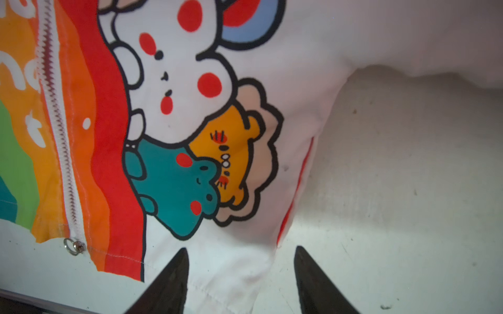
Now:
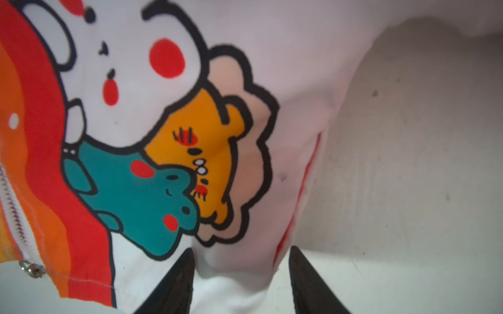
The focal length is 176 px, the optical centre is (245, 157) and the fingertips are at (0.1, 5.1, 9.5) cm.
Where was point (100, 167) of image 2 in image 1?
[153, 158]
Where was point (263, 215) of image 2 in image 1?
[271, 196]
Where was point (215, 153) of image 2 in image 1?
[237, 150]
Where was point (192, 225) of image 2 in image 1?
[212, 210]
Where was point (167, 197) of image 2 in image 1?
[196, 185]
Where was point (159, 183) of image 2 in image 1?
[193, 173]
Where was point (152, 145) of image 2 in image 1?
[194, 142]
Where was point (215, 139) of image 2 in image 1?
[239, 139]
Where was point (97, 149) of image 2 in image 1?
[152, 144]
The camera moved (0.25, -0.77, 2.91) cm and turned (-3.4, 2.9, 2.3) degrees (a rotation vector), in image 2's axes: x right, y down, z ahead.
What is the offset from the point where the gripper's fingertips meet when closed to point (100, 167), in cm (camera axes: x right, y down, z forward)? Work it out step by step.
Match in image 1: (153, 158)
Lens distortion: small
With the camera's turn undone = (153, 158) rotated by (3.4, -2.9, -2.3) degrees = (141, 151)
Disparity in x = 141 - 100 = 41 px
Pixels from centre = 141 - 245 = -104 px
Depth = (focal length × move right - pixels from centre × move ahead) / disparity = (176 × 0.25 - (-104) × 2.91) / 41 = (44 - (-302.64)) / 41 = 346.64 / 41 = 8.5 cm
Right of the camera = (x - centre x) × depth / focal length = (100 - 245) × 8.5 / 176 = -7.0 cm
Down from the camera = (y - centre y) × depth / focal length = (167 - 157) × 8.5 / 176 = 0.5 cm
From the fingertips = (right, down, depth) - fingertips = (-7.0, 0.5, 8.5) - (0.1, 5.1, 9.5) = (-7.1, -4.6, -1.0) cm
Is that point where the fingertips would close? no
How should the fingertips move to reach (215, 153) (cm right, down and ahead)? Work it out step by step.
Match in image 1: (237, 150)
Lens distortion: small
With the camera's turn undone = (237, 150) rotated by (3.4, -2.9, -2.3) degrees = (228, 140)
Disparity in x = 228 - 215 = 13 px
Pixels from centre = 228 - 245 = -17 px
Depth = (focal length × move right - pixels from centre × move ahead) / disparity = (176 × 0.25 - (-17) × 2.91) / 13 = (44 - (-49.47)) / 13 = 93.47 / 13 = 7.2 cm
Right of the camera = (x - centre x) × depth / focal length = (215 - 245) × 7.2 / 176 = -1.2 cm
Down from the camera = (y - centre y) × depth / focal length = (153 - 157) × 7.2 / 176 = -0.2 cm
From the fingertips = (right, down, depth) - fingertips = (-1.2, -0.2, 7.2) - (0.1, 5.1, 9.5) = (-1.3, -5.3, -2.3) cm
Is that point where the fingertips would close? no
